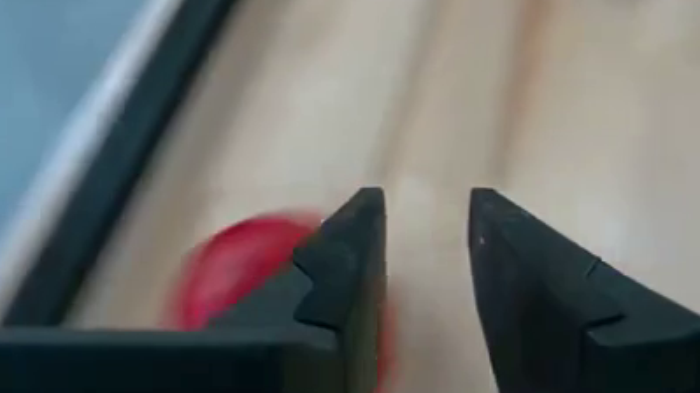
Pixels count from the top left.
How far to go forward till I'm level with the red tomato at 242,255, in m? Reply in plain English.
Depth-wise, along the approach, the red tomato at 242,255 lies in front of the fingers by 0.04 m.

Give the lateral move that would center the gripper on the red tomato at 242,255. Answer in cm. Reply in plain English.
The left-right offset of the red tomato at 242,255 with respect to the end effector is 5 cm to the left.

